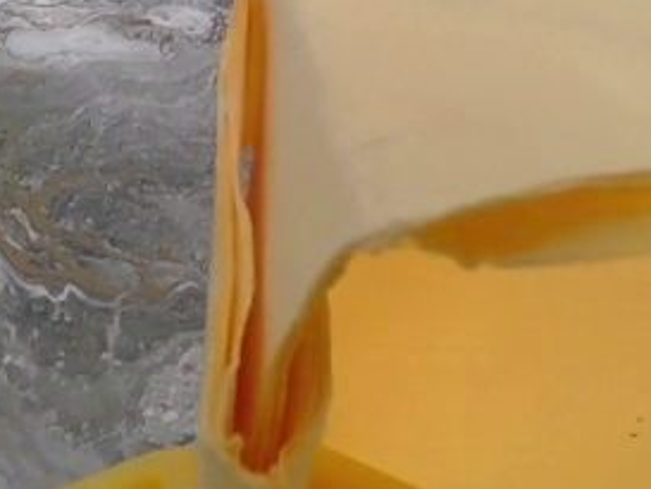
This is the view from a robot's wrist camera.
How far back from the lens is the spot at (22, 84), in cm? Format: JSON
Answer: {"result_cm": 21.7}
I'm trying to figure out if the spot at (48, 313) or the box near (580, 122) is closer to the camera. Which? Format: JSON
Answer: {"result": "box near (580, 122)"}
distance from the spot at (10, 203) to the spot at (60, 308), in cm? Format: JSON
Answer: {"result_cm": 2.9}
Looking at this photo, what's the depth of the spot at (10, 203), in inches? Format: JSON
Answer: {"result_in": 7.6}
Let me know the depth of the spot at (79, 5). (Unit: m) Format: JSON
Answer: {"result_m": 0.241}
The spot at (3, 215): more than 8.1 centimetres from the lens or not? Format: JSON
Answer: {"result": true}
